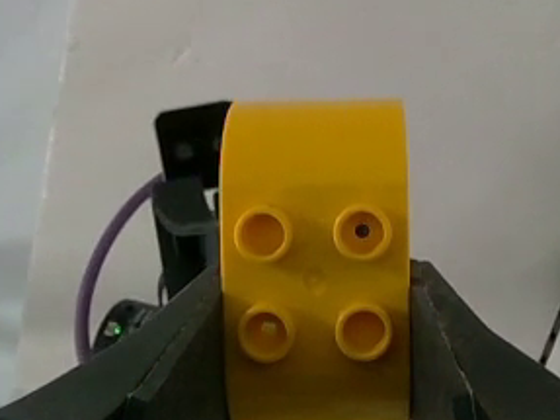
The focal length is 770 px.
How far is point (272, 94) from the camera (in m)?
0.736
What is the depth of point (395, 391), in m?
0.123
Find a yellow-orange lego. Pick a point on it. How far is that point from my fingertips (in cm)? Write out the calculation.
Where the fingertips would meet: pixel (324, 277), depth ≈ 14.9 cm
Yellow-orange lego: pixel (315, 172), depth ≈ 12.6 cm
Forward = object depth − fingertip depth = 12.6 − 14.9 = -2.3 cm
Right of the fingertips ≈ -0.1 cm
Down from the fingertips ≈ -2.0 cm
Total distance = √(forward² + right² + down²) = √((-2.3)² + (-0.1)² + (-2.0)²) = 3.0 cm
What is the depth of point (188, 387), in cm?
9.9
